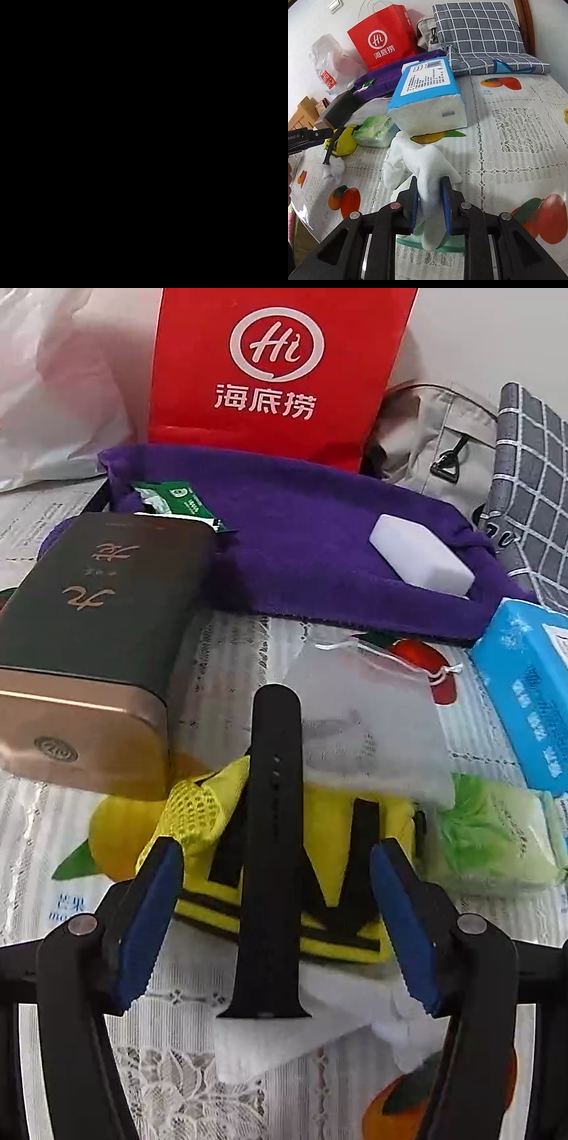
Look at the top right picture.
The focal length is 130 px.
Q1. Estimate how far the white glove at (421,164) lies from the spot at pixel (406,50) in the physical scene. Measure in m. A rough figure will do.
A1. 0.48

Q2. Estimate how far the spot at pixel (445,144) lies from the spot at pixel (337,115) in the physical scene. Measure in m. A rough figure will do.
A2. 0.28

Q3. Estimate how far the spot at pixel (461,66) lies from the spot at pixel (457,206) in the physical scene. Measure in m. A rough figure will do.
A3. 0.27

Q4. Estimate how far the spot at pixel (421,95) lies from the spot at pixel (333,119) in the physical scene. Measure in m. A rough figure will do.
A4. 0.25

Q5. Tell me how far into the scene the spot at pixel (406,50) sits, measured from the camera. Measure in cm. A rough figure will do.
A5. 41

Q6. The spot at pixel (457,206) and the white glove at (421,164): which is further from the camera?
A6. white glove at (421,164)

